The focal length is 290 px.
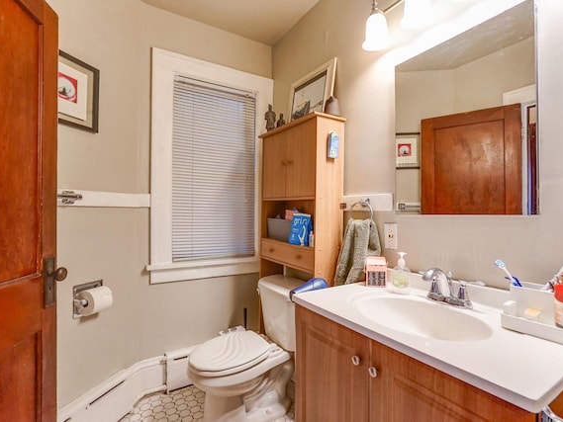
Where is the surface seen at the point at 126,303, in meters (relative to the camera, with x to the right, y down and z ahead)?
(-0.92, 0.55, 1.73)

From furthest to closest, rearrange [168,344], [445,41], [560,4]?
[168,344], [445,41], [560,4]

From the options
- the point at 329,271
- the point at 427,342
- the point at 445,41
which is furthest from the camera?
the point at 329,271

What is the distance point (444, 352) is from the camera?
0.64m

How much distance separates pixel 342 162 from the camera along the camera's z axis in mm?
1570

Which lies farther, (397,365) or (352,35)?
(352,35)

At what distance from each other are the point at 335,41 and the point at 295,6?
443 mm

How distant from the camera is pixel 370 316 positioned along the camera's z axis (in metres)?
1.02

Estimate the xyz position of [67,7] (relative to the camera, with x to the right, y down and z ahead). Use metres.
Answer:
(-1.01, -0.97, 1.39)

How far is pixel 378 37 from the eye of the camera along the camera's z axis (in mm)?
1276

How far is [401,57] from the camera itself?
50.8 inches

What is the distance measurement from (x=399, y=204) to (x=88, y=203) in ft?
5.02

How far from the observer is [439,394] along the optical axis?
63 centimetres

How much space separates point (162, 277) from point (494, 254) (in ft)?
5.88

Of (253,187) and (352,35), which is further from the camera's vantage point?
(253,187)

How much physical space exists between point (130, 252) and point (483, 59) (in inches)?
77.6

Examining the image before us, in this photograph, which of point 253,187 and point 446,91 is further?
point 253,187

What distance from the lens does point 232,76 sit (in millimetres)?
2125

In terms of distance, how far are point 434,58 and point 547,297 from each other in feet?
3.17

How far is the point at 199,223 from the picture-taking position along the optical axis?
203 cm

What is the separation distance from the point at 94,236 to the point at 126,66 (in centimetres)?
101

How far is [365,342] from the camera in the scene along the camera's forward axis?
32.1 inches

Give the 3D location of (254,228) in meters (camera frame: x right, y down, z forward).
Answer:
(-0.21, 0.14, 2.24)
